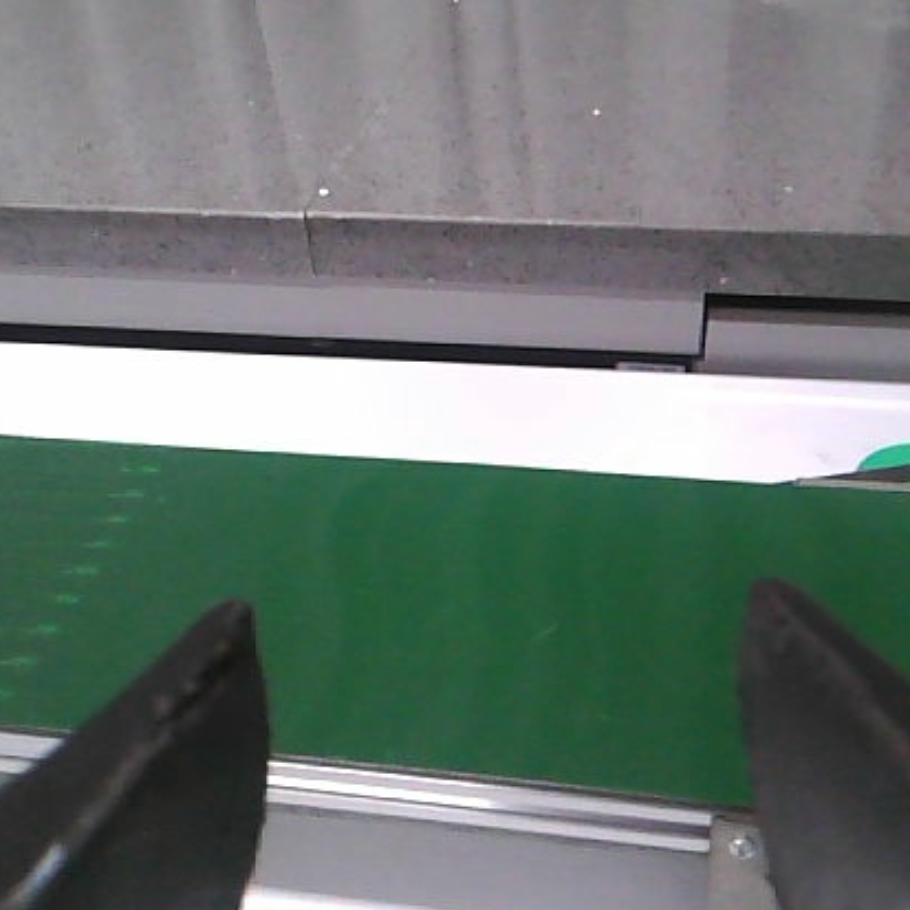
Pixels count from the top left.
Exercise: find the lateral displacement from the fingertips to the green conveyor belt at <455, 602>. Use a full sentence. Taken left-right from the claw, the green conveyor belt at <455, 602> is located 0.6 in left.
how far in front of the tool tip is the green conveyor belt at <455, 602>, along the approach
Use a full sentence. Looking down the gripper's axis, the fingertips are behind the green conveyor belt at <455, 602> by 9.2 in.
